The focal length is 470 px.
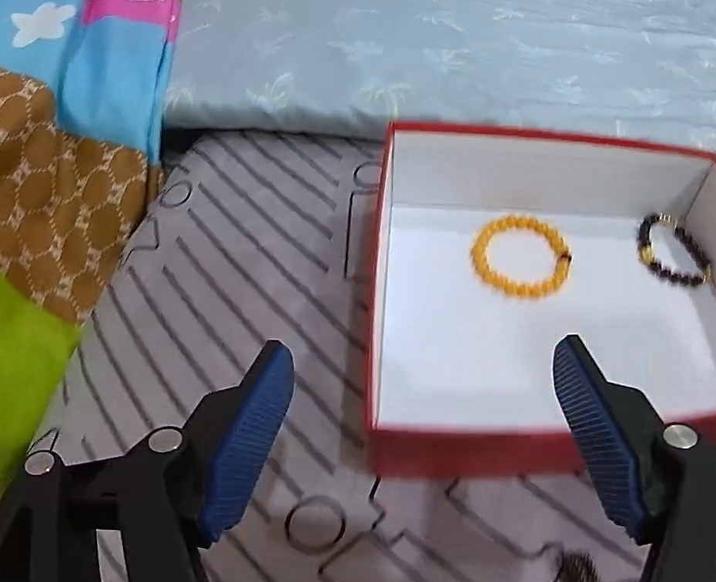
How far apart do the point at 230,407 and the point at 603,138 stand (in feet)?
0.87

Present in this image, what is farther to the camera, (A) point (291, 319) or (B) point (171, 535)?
(A) point (291, 319)

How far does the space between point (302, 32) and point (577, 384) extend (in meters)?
0.41

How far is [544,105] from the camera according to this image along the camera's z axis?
323 mm

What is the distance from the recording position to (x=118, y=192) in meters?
0.32

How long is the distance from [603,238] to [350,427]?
0.20 m

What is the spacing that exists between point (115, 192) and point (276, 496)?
251 millimetres

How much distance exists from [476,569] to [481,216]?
0.706 ft

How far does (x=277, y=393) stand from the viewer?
113 millimetres

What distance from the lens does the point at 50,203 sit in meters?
0.31

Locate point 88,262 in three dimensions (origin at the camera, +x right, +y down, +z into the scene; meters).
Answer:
(-0.207, -0.014, 0.320)

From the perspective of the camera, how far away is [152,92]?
0.33 m

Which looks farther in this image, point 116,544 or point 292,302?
point 292,302

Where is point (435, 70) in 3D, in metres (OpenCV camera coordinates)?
(0.061, -0.179, 0.353)

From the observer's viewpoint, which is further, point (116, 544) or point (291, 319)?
point (291, 319)

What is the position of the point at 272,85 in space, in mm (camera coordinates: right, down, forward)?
(-69, -156, 339)

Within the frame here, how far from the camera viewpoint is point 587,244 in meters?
0.28

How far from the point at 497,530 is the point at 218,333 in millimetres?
171

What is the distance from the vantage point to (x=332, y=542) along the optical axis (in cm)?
18.7

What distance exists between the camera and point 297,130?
1.120 feet

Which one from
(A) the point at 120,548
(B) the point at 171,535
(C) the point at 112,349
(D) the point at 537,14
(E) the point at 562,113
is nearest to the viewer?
(B) the point at 171,535

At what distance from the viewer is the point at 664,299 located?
0.25 metres

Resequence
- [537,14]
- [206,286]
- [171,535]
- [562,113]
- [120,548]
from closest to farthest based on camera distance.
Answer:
[171,535] < [120,548] < [206,286] < [562,113] < [537,14]
